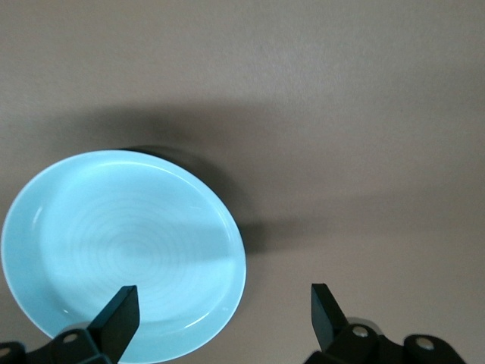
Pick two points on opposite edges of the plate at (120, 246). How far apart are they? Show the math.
Actual size ~ 18.9 cm
Edges: (9, 212), (240, 297)
Size in pixels = sqrt((240 - 9)**2 + (297 - 212)**2) = 246 px
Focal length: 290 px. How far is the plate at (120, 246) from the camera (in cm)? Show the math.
Distance from the camera = focal length * actual size / size in pixels = 290 * 18.9 / 246 = 22.3 cm
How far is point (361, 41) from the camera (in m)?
0.21
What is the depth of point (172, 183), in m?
0.23
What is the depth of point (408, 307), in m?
0.27
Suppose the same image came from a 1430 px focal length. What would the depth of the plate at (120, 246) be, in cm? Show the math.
Distance from the camera = focal length * actual size / size in pixels = 1430 * 18.9 / 246 = 109.9 cm
